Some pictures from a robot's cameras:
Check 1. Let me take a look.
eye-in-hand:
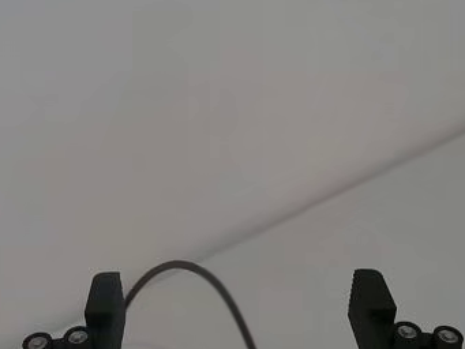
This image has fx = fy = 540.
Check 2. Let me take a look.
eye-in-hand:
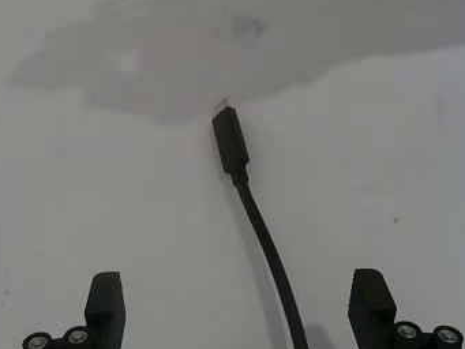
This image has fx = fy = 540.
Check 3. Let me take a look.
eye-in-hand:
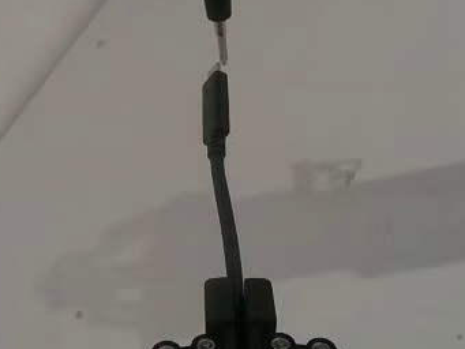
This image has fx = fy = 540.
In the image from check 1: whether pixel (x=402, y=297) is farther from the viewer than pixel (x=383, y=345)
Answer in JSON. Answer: {"estimate": true}
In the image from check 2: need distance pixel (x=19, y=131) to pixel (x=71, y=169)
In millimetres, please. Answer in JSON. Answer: {"estimate_mm": 43}
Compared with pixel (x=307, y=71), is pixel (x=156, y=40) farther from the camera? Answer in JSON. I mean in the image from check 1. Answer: {"estimate": false}
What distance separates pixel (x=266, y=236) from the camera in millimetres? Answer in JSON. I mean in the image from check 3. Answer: {"estimate_mm": 334}
